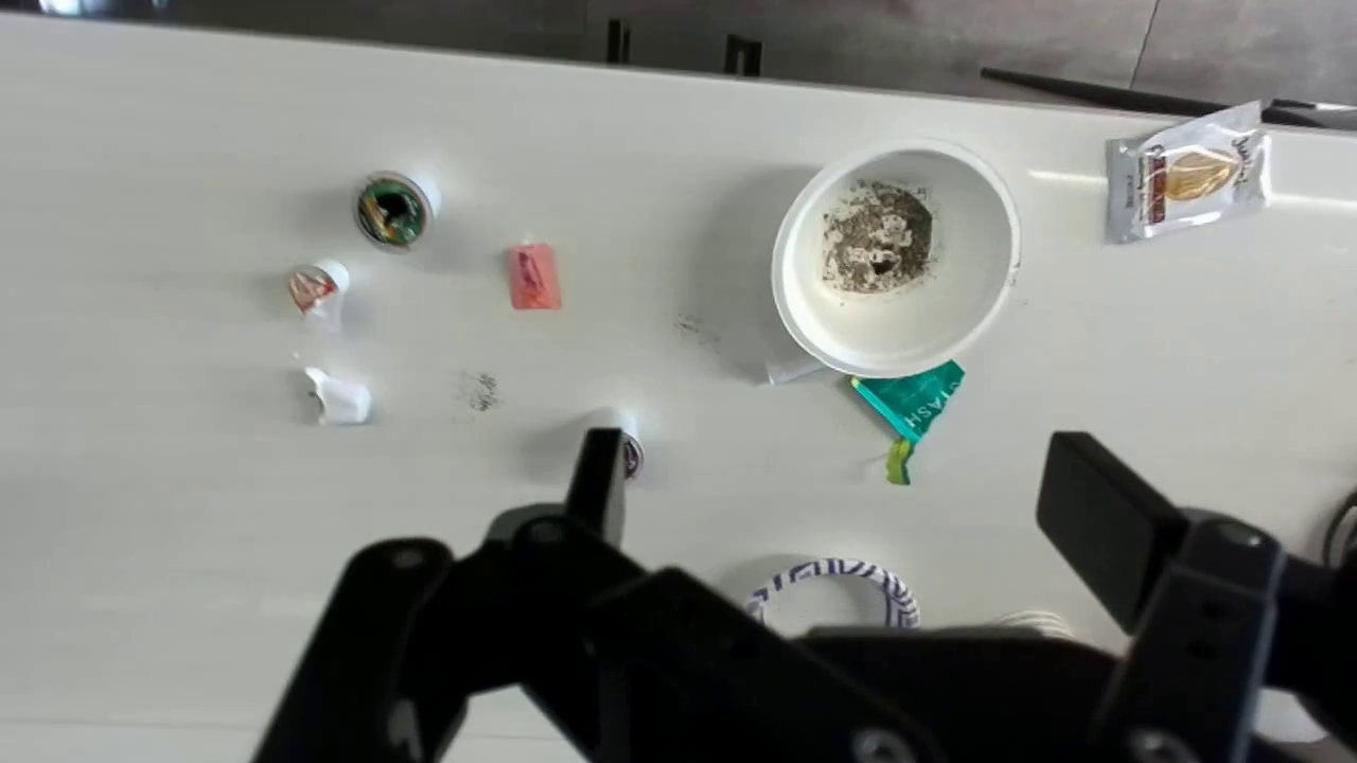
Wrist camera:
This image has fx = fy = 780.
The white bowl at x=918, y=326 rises 2.0 inches from the table.
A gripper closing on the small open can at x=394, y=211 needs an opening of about 1.8 inches.
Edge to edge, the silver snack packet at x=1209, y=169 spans 2.7 inches.
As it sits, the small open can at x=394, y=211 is 1.9 inches tall.
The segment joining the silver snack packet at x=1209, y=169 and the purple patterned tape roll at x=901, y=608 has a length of 15.0 inches.
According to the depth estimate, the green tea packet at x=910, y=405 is 22.7 inches from the camera.
